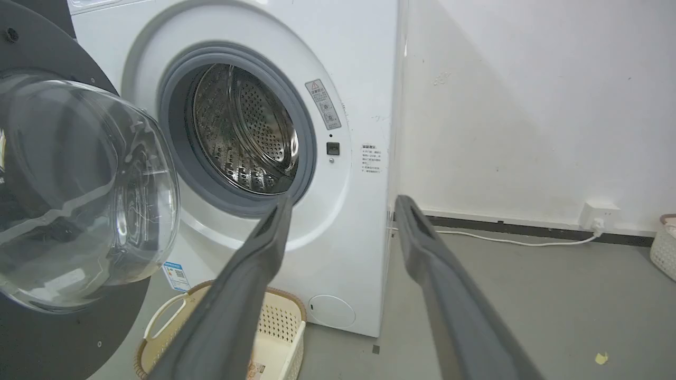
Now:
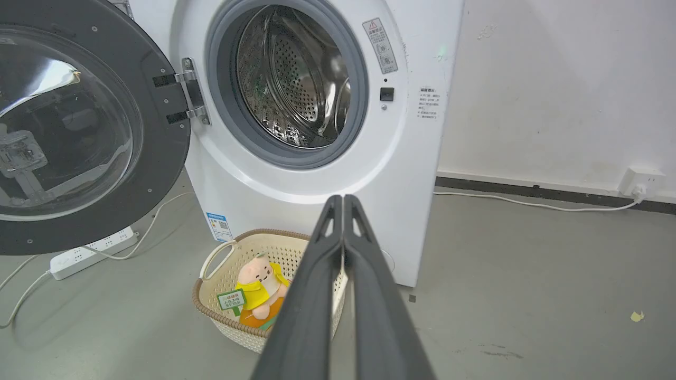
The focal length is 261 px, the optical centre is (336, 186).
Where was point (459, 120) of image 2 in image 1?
[423, 159]
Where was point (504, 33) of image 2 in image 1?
[458, 80]
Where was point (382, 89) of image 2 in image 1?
[328, 144]
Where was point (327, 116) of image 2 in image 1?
[293, 156]
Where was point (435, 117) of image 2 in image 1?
[379, 172]
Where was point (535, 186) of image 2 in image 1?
[500, 221]
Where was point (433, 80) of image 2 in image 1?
[373, 138]
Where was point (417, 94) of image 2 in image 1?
[360, 150]
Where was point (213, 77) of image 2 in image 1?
[165, 127]
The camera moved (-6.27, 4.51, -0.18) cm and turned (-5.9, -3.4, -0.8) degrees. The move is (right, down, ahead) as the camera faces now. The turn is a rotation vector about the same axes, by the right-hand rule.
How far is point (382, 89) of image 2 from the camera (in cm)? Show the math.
Match in image 1: (328, 144)
Lens distortion: small
Without the rotation = (328, 144) rotated by (5.9, 3.4, 0.8) degrees = (344, 116)
Parallax in x = 344 - 382 = -38 px
Pixels from centre = 344 - 336 = 8 px
Depth = (focal length × move right - pixels from centre × move ahead) / parallax = (261 × (-6.27) - 8 × (-0.18)) / (-38) = (-1636.47 - (-1.44)) / (-38) = -1635.03 / (-38) = 43.0 cm
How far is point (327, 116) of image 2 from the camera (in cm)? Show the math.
Match in image 1: (293, 156)
Lens distortion: small
Without the rotation = (293, 156) rotated by (5.9, 3.4, 0.8) degrees = (309, 128)
Parallax in x = 309 - 327 = -18 px
Pixels from centre = 309 - 336 = -27 px
Depth = (focal length × move right - pixels from centre × move ahead) / parallax = (261 × (-6.27) - (-27) × (-0.18)) / (-18) = (-1636.47 - 4.86) / (-18) = -1641.33 / (-18) = 91.2 cm
